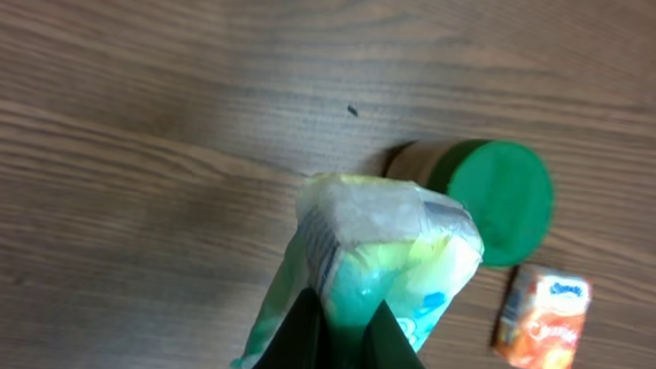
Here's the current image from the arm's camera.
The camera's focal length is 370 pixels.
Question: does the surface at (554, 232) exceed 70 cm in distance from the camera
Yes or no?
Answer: no

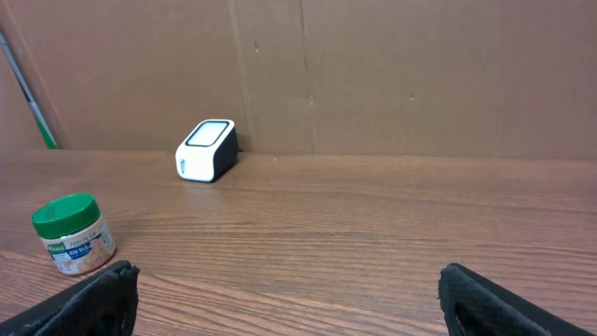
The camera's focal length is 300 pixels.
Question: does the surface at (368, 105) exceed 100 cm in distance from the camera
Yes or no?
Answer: no

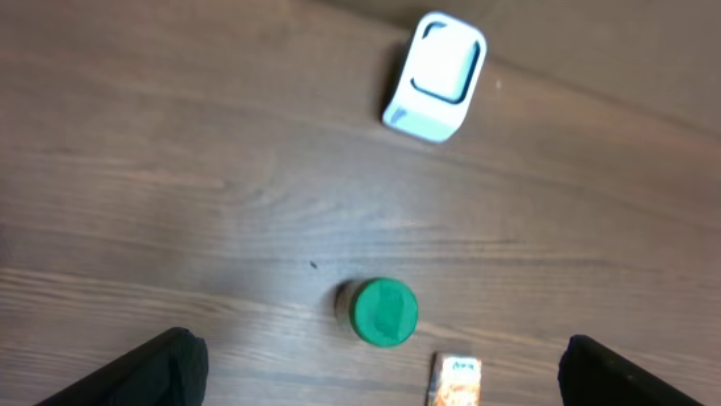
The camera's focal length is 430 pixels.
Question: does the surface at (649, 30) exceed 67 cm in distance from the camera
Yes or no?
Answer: no

